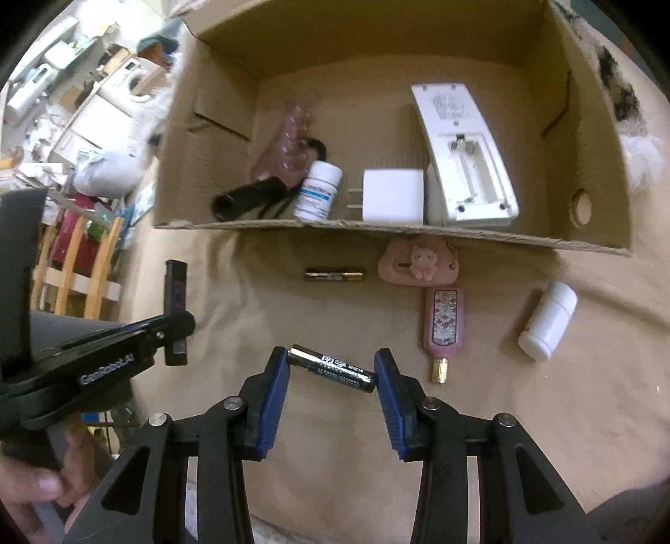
[INFO] farther one between the black AA battery near x=339, y=369 and the pink floral bottle near x=444, y=322: The pink floral bottle
[INFO] lens-to-white bottle near x=549, y=320 distance: 123 mm
[INFO] camera-to-pixel x=380, y=323 distance: 174 mm
[INFO] measured depth of pixel x=273, y=397: 79 mm
[INFO] z offset pixel x=156, y=309 from pixel x=323, y=92: 49 mm
[INFO] closer to camera (pixel x=334, y=402 vs pixel x=478, y=414): Pixel x=478, y=414
[INFO] the white bottle near x=549, y=320 ↔ the pink floral bottle near x=444, y=322 distance: 76 mm
